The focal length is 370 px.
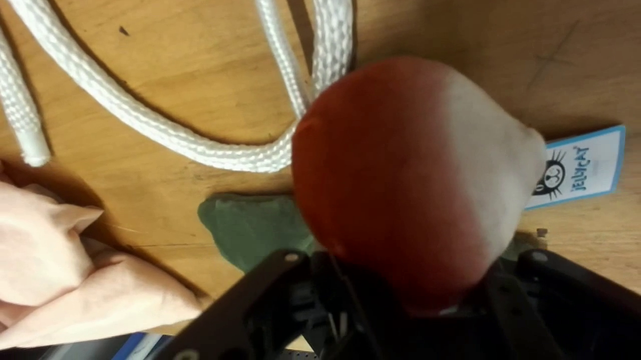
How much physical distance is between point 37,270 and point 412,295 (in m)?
0.293

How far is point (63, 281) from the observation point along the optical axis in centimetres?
27.8

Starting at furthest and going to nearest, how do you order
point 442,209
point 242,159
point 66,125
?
point 66,125 > point 242,159 > point 442,209

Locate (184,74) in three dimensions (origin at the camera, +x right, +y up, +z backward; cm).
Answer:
(-6.4, 5.0, -17.1)

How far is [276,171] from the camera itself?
18.5cm

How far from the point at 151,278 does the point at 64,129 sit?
0.442 ft

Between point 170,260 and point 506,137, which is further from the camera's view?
point 170,260

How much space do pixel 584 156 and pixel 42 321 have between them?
0.368 meters

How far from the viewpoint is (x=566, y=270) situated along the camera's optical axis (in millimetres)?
113

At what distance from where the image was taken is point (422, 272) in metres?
0.096

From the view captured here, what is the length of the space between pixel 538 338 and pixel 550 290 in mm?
42

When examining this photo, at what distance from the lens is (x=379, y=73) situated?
105 millimetres

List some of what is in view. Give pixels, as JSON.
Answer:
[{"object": "white cord", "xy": [215, 150]}]

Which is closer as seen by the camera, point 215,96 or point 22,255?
point 215,96

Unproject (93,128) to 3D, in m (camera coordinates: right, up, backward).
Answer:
(-0.136, 0.032, -0.219)

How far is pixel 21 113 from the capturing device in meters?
0.213

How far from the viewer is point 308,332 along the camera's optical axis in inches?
11.62

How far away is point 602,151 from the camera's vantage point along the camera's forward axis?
140mm
